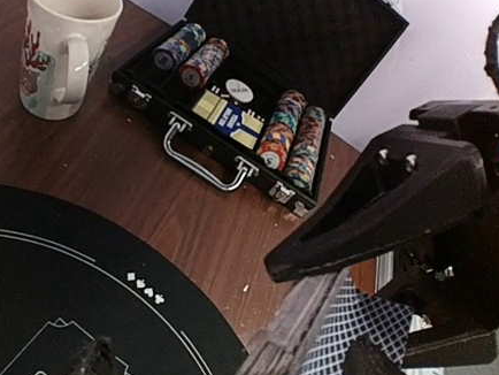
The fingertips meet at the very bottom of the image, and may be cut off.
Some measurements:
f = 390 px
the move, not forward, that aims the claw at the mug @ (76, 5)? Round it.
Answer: Roughly 16 cm to the left and 8 cm up.
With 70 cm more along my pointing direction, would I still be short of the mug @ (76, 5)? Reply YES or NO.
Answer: NO
